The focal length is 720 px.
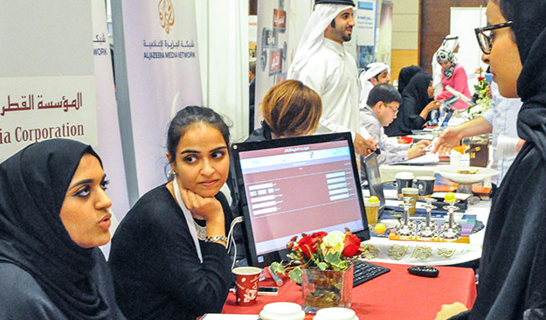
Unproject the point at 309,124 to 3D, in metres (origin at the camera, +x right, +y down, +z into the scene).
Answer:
(0.16, -0.15, 3.11)

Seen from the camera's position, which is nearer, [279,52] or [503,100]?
[503,100]

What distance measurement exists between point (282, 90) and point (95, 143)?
2.86 ft

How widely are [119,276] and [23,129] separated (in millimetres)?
566

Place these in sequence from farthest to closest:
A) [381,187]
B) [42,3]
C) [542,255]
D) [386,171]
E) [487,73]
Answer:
[487,73] → [386,171] → [381,187] → [42,3] → [542,255]

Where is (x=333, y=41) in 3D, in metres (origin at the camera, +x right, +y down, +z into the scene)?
(0.46, -0.90, 5.46)

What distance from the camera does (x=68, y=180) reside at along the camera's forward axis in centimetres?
161

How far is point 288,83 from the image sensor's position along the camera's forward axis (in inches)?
126

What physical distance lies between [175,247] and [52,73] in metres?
0.78

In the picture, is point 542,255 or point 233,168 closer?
point 542,255

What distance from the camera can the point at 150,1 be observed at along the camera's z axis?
3432mm

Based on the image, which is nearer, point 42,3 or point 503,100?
point 42,3

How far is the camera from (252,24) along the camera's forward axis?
34.1 ft

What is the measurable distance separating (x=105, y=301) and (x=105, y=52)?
1676 millimetres

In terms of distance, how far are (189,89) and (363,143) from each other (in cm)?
99

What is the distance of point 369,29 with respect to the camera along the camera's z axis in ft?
34.3

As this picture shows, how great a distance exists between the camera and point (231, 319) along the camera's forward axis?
1880mm

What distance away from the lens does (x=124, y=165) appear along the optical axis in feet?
11.8

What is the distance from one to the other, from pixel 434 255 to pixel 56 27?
1.54 m

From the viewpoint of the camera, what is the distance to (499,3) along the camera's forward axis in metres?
1.37

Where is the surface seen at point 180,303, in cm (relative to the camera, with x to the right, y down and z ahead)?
(-27, 42, 213)

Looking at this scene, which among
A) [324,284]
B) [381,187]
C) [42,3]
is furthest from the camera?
[381,187]

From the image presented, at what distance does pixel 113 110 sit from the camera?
3.16 metres
